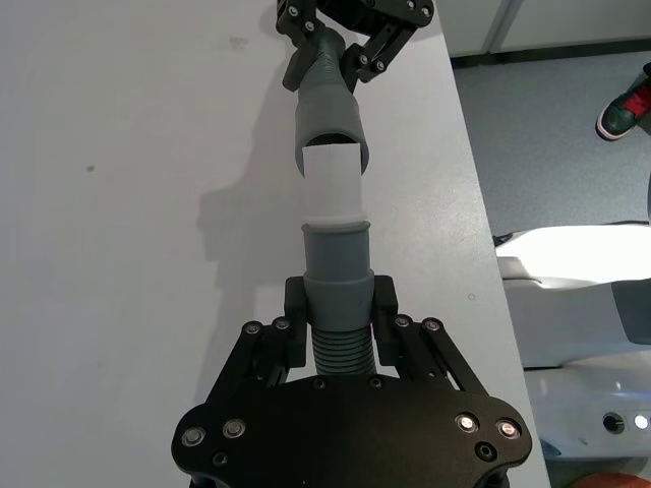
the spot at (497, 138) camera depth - 1.175 meters
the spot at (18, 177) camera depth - 0.291 meters
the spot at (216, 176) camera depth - 0.314 meters
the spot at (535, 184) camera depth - 1.117 meters
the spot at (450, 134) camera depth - 0.337 meters
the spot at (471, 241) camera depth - 0.302 meters
